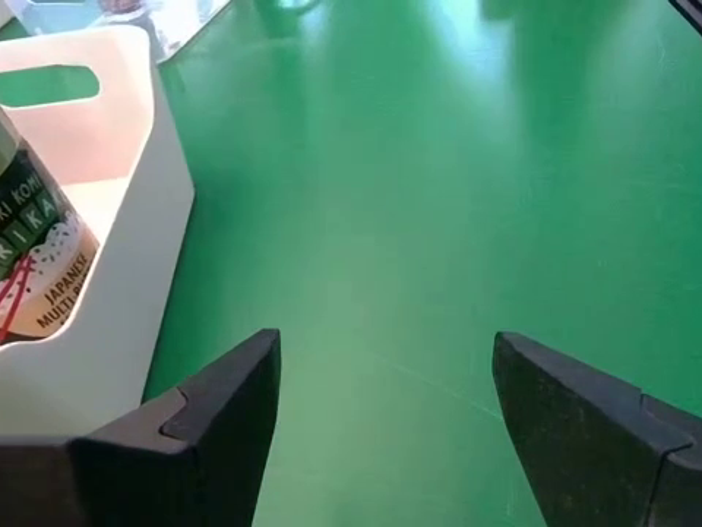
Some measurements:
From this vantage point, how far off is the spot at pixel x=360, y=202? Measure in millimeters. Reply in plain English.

The estimated depth of the spot at pixel x=360, y=202 from the camera is 239 mm.

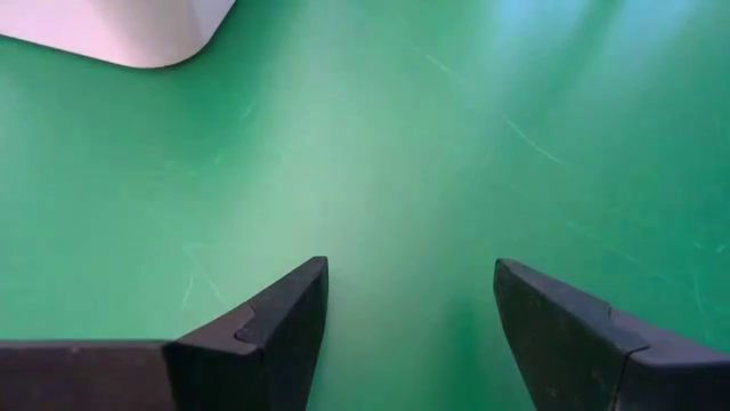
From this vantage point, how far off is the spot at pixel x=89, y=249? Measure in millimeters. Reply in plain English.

The estimated depth of the spot at pixel x=89, y=249 from the camera is 121 mm.

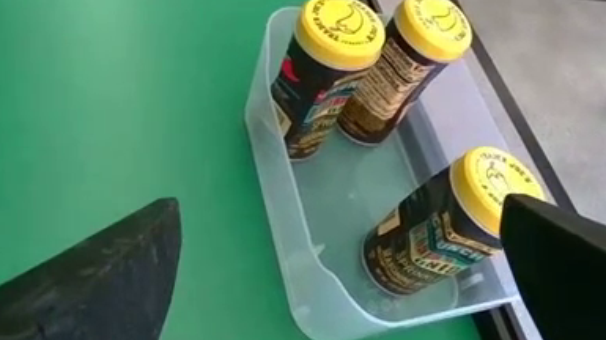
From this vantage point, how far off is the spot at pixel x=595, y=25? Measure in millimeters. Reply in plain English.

The estimated depth of the spot at pixel x=595, y=25 from the camera is 2415 mm.

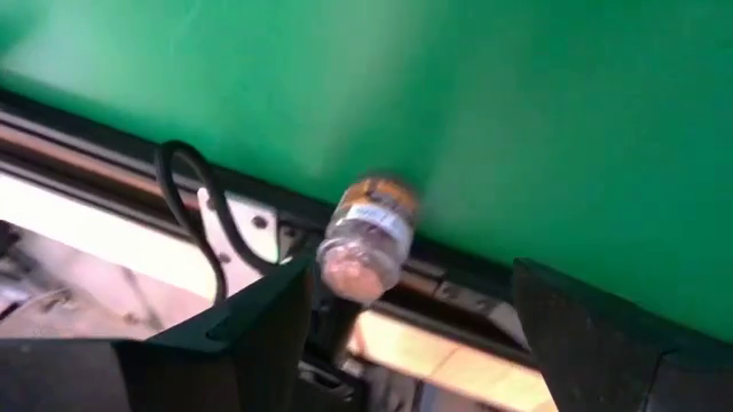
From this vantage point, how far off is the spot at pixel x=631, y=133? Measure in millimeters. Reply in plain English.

The estimated depth of the spot at pixel x=631, y=133 from the camera is 146 mm.

